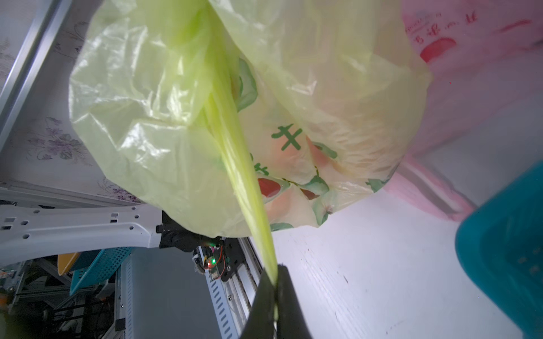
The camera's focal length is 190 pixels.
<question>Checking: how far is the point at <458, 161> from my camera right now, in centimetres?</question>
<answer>about 24.2 cm</answer>
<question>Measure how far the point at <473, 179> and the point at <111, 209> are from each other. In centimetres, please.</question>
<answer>about 51.3 cm</answer>
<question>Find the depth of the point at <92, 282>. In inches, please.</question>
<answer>about 27.5 in</answer>
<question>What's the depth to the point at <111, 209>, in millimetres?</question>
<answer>about 308 mm</answer>
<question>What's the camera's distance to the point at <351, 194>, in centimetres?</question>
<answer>about 16.2 cm</answer>
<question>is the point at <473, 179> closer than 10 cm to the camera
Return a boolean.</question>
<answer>false</answer>
